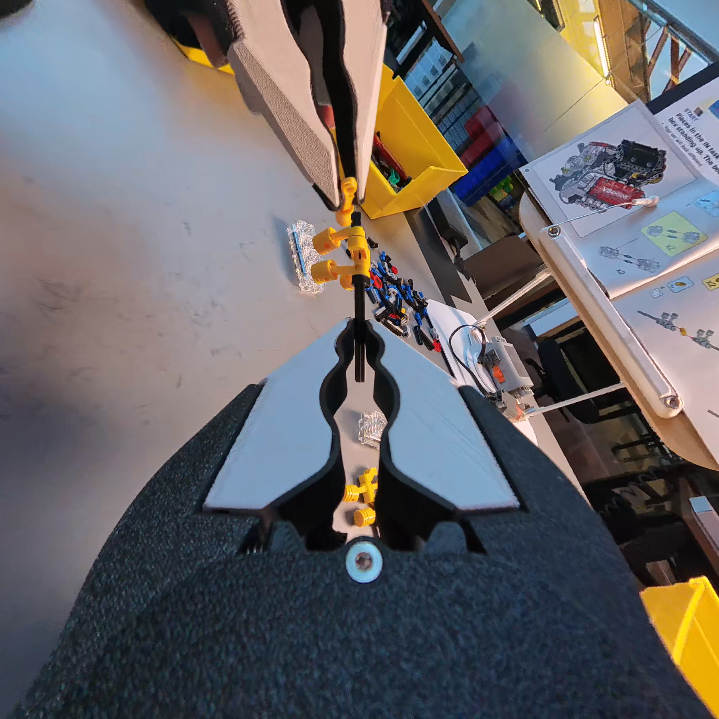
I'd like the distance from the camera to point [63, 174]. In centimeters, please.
18.2
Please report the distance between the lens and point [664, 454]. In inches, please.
145.0
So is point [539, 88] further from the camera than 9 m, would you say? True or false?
False
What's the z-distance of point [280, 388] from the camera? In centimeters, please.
9.5
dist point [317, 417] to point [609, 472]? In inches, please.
164.5
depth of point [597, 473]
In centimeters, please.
290.8
